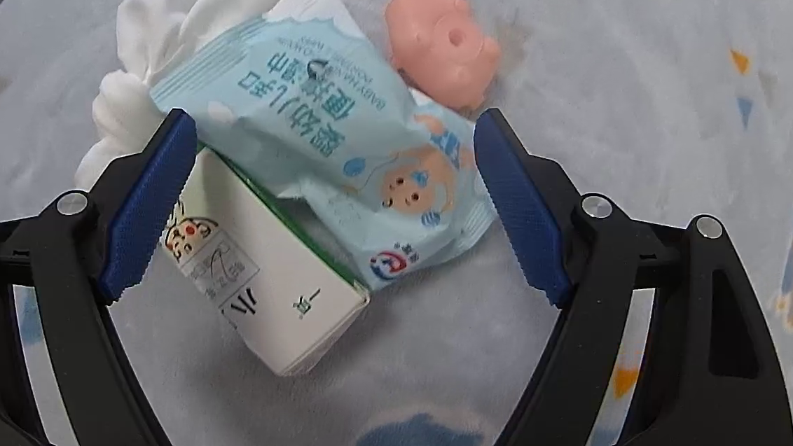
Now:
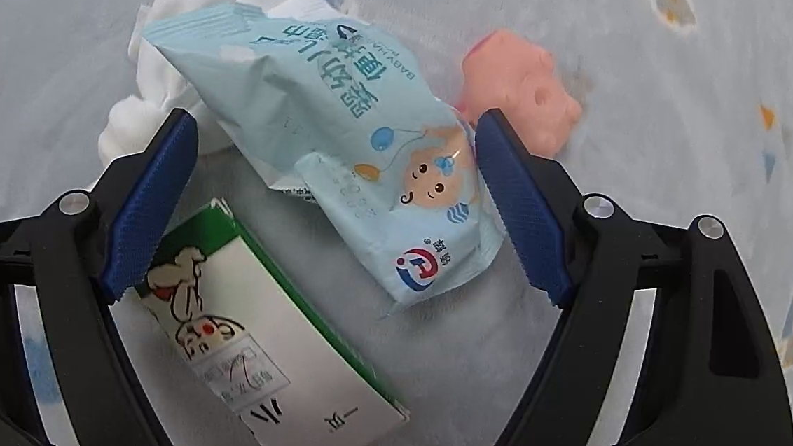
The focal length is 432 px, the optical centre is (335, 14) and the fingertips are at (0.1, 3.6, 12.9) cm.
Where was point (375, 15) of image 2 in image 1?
out of view
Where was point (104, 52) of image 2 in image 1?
[99, 35]
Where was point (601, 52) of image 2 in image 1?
[540, 4]
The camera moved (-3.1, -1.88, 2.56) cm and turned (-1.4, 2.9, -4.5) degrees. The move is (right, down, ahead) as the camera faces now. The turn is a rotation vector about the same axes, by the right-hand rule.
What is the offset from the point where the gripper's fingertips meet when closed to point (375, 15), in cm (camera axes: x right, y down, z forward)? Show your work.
Same point in image 1: out of view, so can't triangulate
Depth by eye ≈ 16.7 cm
Right of the camera = (x - centre x) * depth / focal length = (375 - 335) * 16.7 / 432 = 1.5 cm
Down from the camera = (y - centre y) * depth / focal length = (15 - 14) * 16.7 / 432 = 0.0 cm
Offset = (right, down, depth) - fingertips = (1.5, 0.0, 16.7) - (0.1, 3.6, 12.9) = (1.4, -3.6, 3.8) cm
Is that point where the fingertips would close? no
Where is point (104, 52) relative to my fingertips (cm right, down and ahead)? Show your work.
Same point in image 1: (99, 35)
Lens distortion: too large to triangulate
Depth by eye ≈ 15.3 cm
Right of the camera ≈ -9.2 cm
Down from the camera ≈ 1.5 cm
Offset = (right, down, depth) - fingertips = (-9.2, 1.5, 15.3) - (0.1, 3.6, 12.9) = (-9.3, -2.1, 2.4) cm
Is that point where the fingertips would close? no
